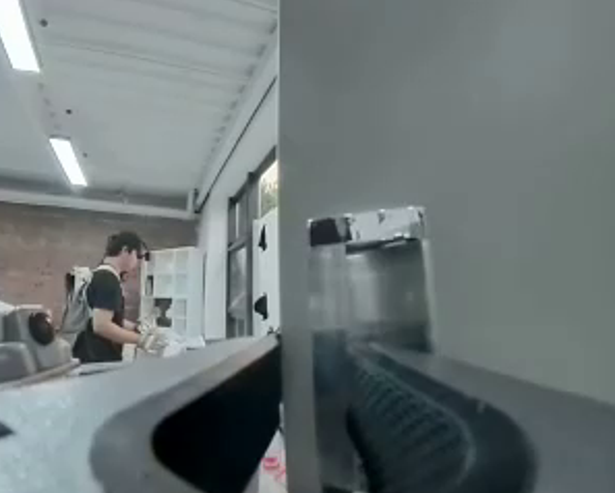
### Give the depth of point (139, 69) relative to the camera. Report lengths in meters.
approx. 2.008 m

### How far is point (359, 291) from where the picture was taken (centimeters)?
approx. 11.5 cm

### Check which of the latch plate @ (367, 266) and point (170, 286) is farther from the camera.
point (170, 286)

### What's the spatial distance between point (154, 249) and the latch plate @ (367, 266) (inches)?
approx. 190.6 in

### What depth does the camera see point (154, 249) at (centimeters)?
approx. 439.4 cm

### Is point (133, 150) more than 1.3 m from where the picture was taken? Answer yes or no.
yes

